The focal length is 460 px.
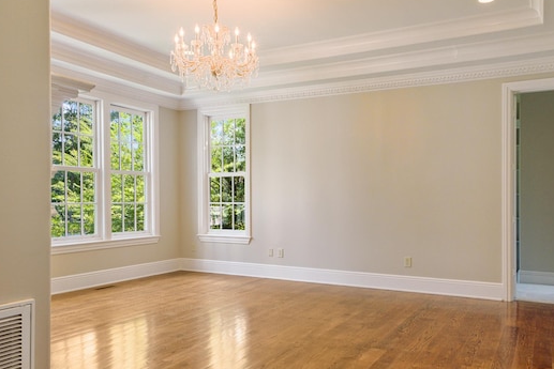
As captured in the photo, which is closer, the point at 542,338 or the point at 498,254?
the point at 542,338

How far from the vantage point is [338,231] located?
20.0 ft

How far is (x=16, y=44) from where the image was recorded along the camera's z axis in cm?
142

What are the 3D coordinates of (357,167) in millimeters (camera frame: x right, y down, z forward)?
(1060, -224, 5958)

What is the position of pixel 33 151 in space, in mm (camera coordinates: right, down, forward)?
(-759, -103, 1458)

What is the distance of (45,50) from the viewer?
1.50 m

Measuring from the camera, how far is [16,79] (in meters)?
1.42

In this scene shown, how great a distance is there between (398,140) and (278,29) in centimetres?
202

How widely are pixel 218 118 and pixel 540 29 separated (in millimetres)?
4549

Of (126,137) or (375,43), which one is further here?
(126,137)

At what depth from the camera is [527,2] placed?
4118mm

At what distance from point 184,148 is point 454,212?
431 centimetres

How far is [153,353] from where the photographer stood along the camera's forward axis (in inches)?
136

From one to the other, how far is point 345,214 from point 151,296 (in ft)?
8.71

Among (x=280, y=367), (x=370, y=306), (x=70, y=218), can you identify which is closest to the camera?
(x=280, y=367)

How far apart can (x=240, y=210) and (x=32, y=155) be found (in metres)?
5.62

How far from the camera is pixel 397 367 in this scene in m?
3.10

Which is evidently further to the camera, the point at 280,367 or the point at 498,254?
the point at 498,254

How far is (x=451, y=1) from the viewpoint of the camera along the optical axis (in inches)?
163

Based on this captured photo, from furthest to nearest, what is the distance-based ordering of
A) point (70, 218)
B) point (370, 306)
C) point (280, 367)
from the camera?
1. point (70, 218)
2. point (370, 306)
3. point (280, 367)

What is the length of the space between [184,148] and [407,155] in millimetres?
3645

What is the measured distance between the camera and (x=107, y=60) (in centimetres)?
567

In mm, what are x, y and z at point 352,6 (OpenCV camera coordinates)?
(709, -1674, 4306)
